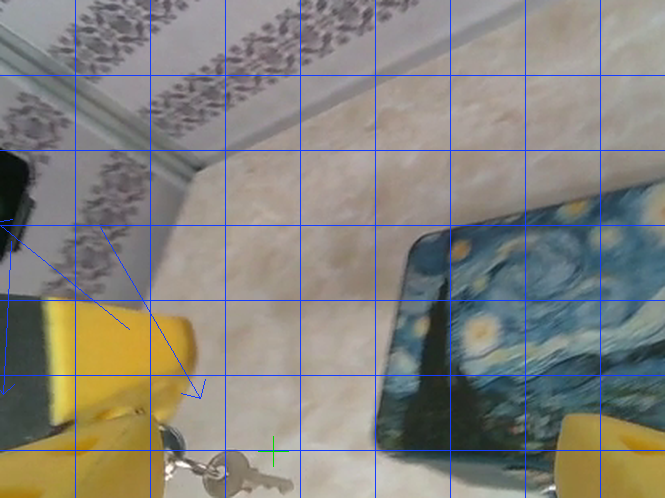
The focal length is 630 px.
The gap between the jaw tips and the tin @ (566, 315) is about 215 millimetres.
